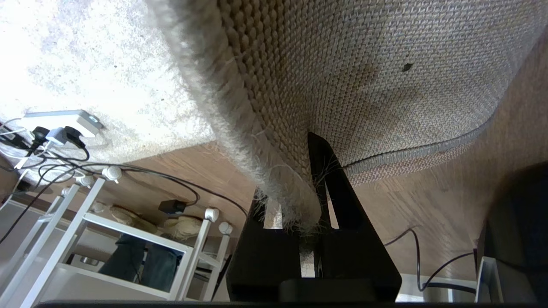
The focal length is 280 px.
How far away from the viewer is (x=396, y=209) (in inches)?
27.18

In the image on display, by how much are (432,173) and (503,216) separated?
12.5cm

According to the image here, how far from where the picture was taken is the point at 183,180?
0.853 metres

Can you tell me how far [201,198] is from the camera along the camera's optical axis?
96.5cm

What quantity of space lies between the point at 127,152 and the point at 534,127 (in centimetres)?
81.9

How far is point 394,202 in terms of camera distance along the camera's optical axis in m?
0.660

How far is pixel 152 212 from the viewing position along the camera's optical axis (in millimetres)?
1351

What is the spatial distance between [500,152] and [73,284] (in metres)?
1.424

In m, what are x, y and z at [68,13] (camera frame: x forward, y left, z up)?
(0.359, 0.268, 0.190)

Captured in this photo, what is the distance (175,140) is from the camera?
0.612 m

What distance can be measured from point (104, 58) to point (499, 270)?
27.70 inches

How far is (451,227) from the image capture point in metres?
0.710

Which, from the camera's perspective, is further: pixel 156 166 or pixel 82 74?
pixel 156 166

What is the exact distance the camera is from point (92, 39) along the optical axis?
0.390 m

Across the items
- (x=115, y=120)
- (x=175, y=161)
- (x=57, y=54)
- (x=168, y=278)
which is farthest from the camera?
(x=168, y=278)

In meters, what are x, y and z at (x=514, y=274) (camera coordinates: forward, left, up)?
(0.386, -0.333, -0.162)

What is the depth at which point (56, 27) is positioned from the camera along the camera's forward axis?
0.387 metres

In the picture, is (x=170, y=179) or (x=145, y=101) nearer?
(x=145, y=101)

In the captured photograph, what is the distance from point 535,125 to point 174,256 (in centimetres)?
127.6

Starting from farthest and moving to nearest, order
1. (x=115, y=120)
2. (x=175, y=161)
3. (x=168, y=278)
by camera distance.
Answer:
(x=168, y=278) > (x=175, y=161) > (x=115, y=120)

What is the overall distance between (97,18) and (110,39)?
0.105 feet

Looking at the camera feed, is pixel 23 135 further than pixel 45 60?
Yes

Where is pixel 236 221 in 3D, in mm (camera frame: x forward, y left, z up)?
(1114, 154, -252)
